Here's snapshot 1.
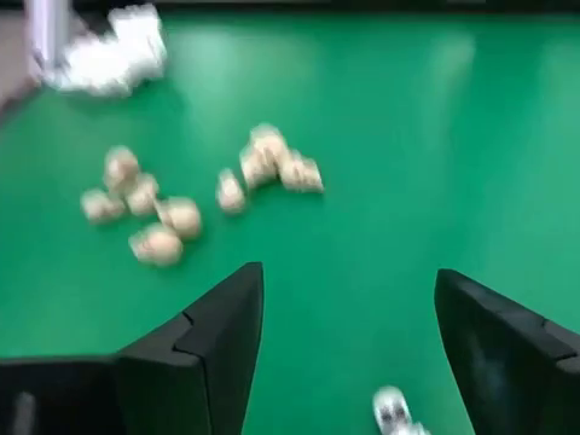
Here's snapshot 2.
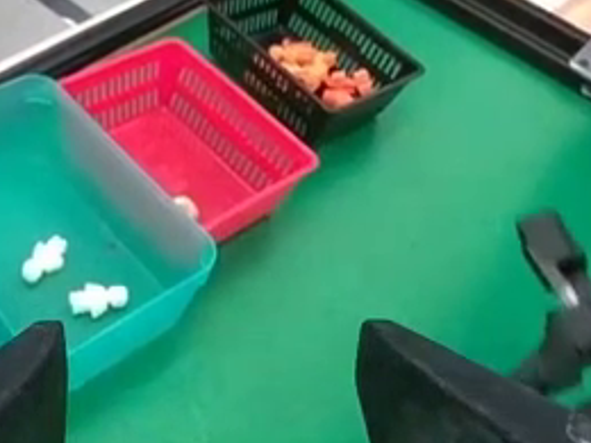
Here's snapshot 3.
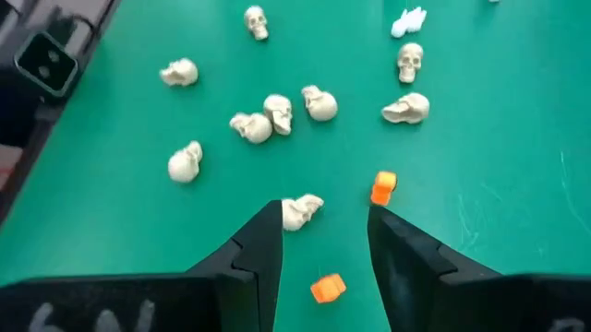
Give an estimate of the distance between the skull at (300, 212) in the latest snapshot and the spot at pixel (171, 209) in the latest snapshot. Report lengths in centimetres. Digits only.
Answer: 10.1
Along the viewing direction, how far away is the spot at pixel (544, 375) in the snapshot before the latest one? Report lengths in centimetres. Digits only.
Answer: 40.8
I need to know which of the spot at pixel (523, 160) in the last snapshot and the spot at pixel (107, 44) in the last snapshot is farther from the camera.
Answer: spot at pixel (107, 44) in the last snapshot
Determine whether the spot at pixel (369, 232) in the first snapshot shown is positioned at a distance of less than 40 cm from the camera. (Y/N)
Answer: Y
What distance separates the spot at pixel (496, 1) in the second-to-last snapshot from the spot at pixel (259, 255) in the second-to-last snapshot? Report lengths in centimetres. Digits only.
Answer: 43.1
